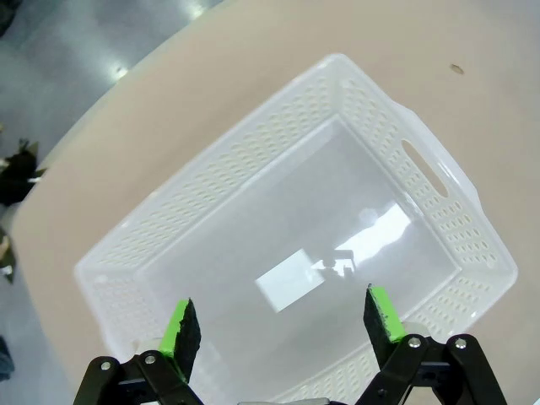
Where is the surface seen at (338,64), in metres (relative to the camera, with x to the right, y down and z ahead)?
(0.051, -0.105, 0.206)

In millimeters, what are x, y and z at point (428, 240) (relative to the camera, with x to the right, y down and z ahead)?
(139, 29, 243)

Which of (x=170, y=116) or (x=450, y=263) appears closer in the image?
(x=450, y=263)

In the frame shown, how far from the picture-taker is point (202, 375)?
10.47 inches

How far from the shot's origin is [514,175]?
230 millimetres

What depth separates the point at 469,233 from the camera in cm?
19.5

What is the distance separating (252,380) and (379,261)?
0.161m

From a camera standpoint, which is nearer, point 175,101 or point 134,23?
point 175,101

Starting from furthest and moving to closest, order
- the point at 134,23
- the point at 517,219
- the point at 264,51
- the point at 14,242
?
the point at 134,23, the point at 14,242, the point at 264,51, the point at 517,219

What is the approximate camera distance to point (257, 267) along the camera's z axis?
10.61 inches

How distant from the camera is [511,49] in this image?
0.242 meters

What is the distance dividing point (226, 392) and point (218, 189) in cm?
19.6

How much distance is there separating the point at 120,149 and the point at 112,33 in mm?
1730

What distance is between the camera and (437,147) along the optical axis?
183 mm

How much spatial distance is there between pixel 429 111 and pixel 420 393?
26.6 centimetres

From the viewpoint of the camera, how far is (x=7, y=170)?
1303 mm

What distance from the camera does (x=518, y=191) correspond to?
0.227 m
